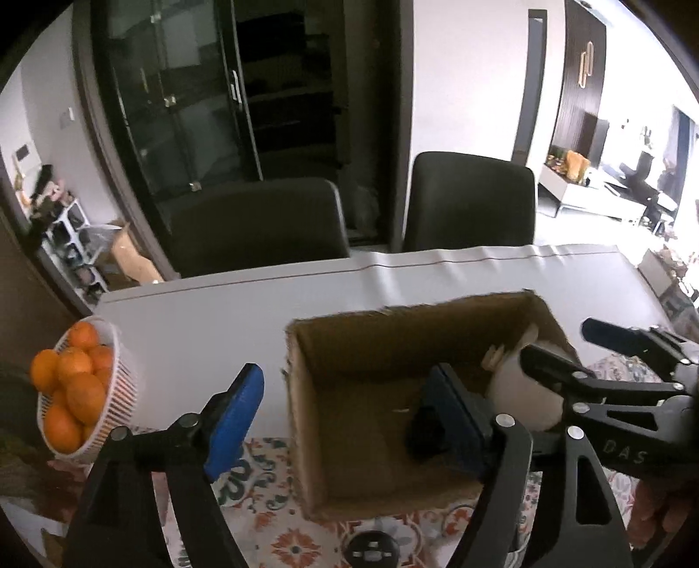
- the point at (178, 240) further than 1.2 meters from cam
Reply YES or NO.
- NO
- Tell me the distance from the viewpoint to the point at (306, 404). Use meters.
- Maybe 0.219 meters.
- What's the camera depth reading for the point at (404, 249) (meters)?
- Roughly 0.679 meters from the viewpoint.
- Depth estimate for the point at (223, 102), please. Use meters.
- Its depth is about 0.889 meters.
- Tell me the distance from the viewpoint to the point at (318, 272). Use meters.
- 0.456 meters, roughly.
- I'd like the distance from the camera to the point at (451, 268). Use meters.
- 0.452 meters from the camera.
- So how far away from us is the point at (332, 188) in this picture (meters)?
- Maybe 0.454 meters.
